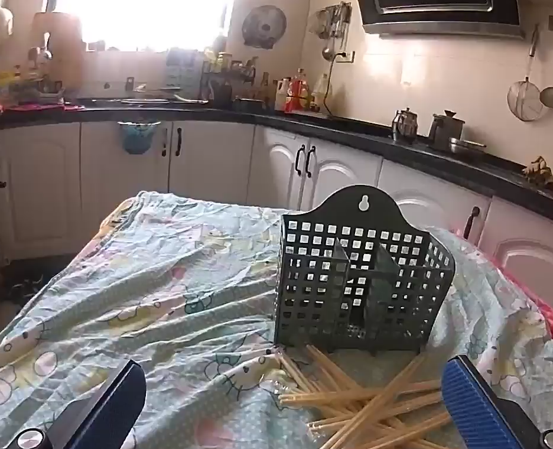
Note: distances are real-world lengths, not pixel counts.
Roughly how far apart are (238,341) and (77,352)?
16.7 centimetres

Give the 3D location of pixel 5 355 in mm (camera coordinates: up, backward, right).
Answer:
(-117, -264, -265)

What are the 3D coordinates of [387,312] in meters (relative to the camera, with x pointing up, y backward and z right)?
(-0.089, -0.353, 0.113)

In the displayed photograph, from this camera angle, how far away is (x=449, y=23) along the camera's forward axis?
1.281 meters

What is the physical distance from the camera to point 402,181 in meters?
1.040

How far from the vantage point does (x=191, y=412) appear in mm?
249

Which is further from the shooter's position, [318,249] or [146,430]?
[318,249]

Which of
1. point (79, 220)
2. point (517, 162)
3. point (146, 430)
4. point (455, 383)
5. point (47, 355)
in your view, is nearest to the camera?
point (455, 383)

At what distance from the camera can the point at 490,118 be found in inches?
49.64

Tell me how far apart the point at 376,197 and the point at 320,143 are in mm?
1011

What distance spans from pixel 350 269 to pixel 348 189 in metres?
0.096

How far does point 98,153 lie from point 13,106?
0.474 metres

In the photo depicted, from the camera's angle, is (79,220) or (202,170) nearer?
(79,220)

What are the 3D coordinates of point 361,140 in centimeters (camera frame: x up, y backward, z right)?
(28.0, -115.4, 27.4)

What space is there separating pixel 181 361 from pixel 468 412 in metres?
0.290

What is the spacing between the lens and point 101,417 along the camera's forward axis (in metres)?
0.073

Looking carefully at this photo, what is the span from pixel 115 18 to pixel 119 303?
1989mm

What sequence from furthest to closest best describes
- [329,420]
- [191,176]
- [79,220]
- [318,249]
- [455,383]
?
[191,176] → [79,220] → [318,249] → [329,420] → [455,383]

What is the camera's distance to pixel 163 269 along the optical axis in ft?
1.525

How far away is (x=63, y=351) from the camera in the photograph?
29.9 centimetres

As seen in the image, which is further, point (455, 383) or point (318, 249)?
point (318, 249)

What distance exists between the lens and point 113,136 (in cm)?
140.9

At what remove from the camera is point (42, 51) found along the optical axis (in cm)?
127.4
